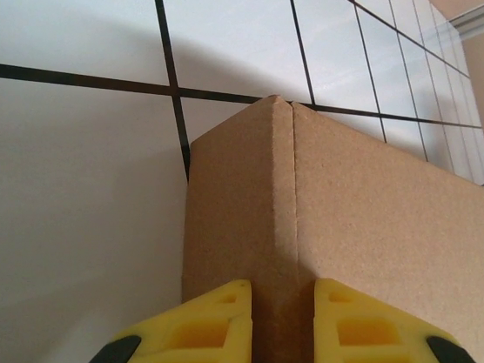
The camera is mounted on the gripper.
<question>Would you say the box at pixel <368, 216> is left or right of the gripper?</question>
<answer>right</answer>
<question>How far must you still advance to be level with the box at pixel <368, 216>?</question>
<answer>3.1 cm</answer>
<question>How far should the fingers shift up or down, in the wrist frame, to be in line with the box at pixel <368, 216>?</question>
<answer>up: 0.6 cm</answer>
